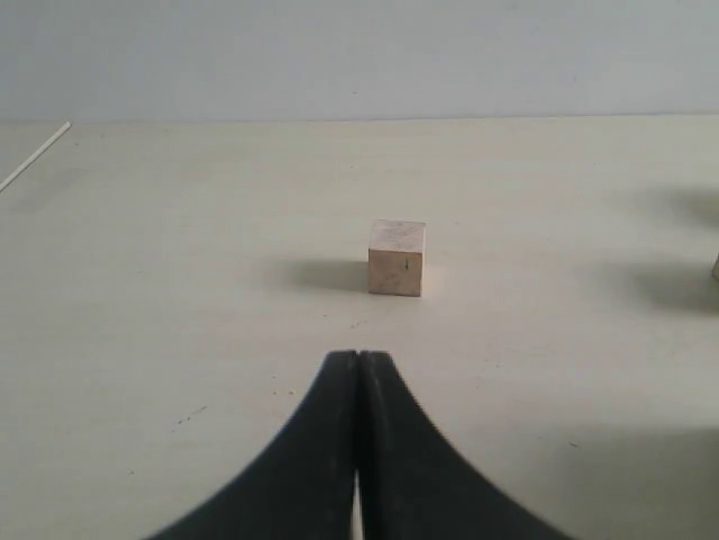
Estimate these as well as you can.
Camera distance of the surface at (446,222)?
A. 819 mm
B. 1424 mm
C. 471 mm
C. 471 mm
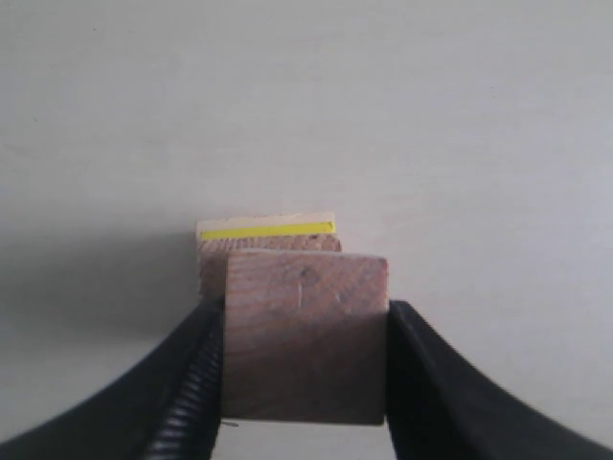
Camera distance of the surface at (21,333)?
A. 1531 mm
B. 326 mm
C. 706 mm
B. 326 mm
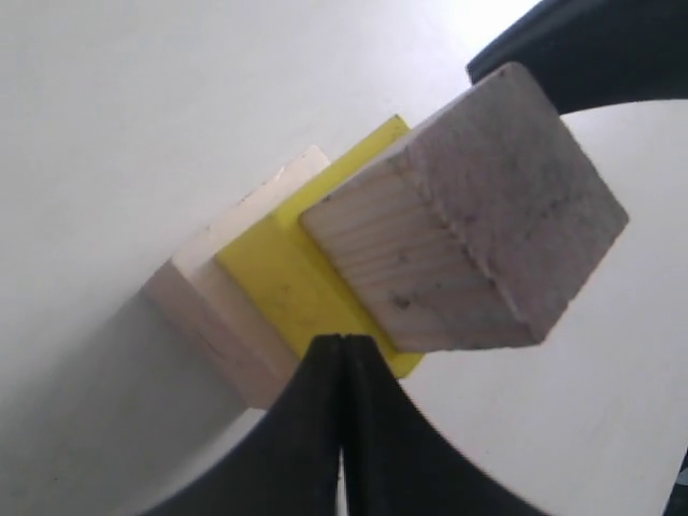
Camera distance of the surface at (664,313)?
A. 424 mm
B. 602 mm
A. 424 mm
